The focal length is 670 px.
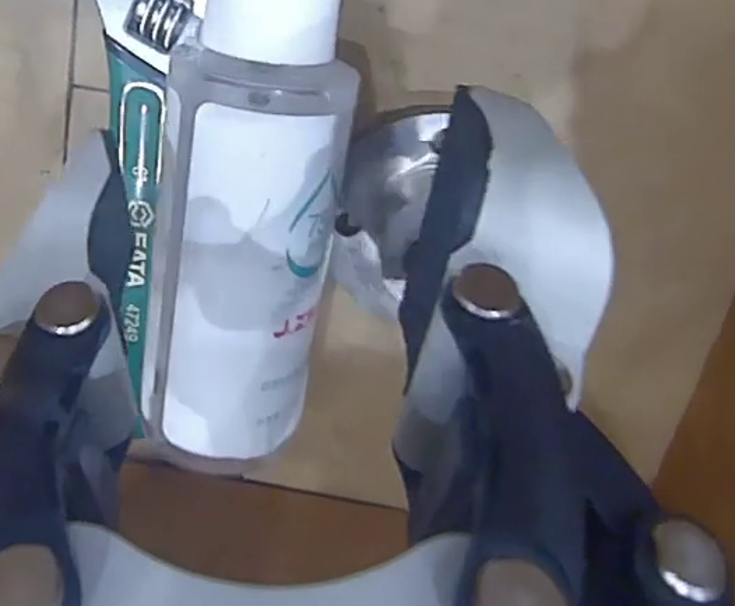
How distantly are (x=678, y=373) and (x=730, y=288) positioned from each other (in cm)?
2.8

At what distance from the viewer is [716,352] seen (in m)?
0.198

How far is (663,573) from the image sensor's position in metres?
0.077

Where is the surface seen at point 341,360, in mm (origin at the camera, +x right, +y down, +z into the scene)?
(-9, 16, 199)

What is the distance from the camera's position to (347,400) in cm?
20.5

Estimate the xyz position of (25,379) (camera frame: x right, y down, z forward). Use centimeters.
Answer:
(-4.1, 1.0, 8.0)

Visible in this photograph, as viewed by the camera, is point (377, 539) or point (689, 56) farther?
point (377, 539)

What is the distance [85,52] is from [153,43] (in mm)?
25

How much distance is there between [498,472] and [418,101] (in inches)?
4.06

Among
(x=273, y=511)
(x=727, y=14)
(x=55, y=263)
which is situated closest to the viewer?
(x=55, y=263)

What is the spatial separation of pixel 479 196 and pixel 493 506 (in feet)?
0.157

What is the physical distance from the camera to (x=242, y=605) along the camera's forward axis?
6.5 centimetres

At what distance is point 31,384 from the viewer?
79mm

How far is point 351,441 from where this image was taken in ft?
0.695

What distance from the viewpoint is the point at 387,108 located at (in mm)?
157

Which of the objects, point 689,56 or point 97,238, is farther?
point 689,56

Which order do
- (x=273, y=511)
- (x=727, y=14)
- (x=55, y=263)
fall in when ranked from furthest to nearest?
(x=273, y=511) > (x=727, y=14) > (x=55, y=263)

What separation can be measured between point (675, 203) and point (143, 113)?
0.133 m

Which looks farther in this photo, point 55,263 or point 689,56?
point 689,56

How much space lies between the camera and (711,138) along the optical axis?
166mm

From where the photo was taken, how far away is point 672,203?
0.572 ft

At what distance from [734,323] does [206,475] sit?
15.7cm

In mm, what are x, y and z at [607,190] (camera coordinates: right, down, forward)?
(60, -28, 173)
